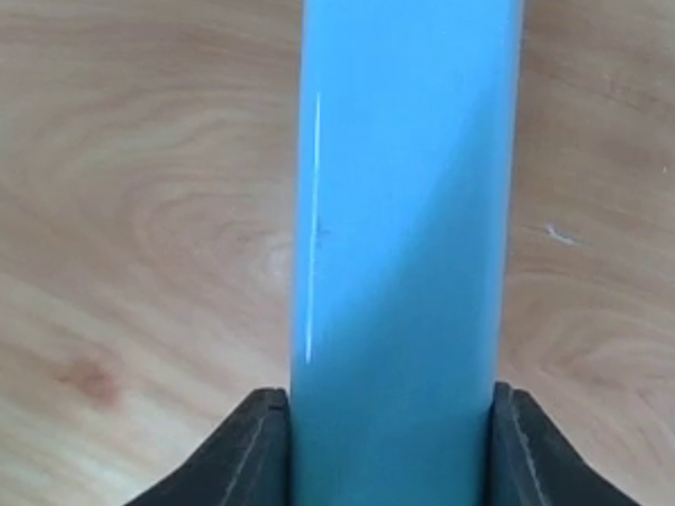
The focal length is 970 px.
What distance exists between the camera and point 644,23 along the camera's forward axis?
19.3cm

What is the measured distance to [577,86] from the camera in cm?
20.0

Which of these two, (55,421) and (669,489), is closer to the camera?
(669,489)

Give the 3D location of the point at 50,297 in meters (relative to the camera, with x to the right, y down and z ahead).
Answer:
(-0.074, 0.012, 0.252)

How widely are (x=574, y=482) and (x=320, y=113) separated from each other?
0.176 feet

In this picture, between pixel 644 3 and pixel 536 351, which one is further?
pixel 536 351

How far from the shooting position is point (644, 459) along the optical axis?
0.215 metres

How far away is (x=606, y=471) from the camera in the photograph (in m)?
0.218

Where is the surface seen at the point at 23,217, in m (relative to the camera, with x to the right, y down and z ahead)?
(-0.079, -0.009, 0.248)

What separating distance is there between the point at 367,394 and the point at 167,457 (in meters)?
0.140

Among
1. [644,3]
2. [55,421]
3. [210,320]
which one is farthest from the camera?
[55,421]

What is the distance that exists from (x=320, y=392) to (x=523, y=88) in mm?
102

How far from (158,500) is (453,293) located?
0.147ft

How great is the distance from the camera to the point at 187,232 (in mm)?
235

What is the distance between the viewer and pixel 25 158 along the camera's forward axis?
24.4cm

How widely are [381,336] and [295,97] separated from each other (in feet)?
0.347

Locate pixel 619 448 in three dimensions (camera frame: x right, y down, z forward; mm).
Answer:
(65, 45, 216)

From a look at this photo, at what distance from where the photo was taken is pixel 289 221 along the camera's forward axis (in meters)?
0.227

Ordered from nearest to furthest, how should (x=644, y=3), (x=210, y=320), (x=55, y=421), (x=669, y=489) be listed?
1. (x=644, y=3)
2. (x=669, y=489)
3. (x=210, y=320)
4. (x=55, y=421)

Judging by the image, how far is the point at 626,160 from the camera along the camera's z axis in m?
0.201

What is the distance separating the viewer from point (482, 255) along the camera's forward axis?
0.122m

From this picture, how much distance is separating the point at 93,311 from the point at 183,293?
26 mm
